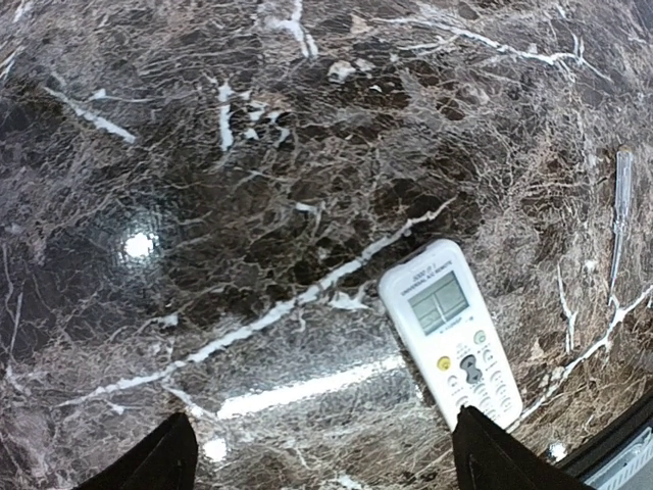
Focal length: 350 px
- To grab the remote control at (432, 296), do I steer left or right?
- right
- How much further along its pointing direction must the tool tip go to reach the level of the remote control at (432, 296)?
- 82 millimeters
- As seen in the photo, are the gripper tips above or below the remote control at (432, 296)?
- below
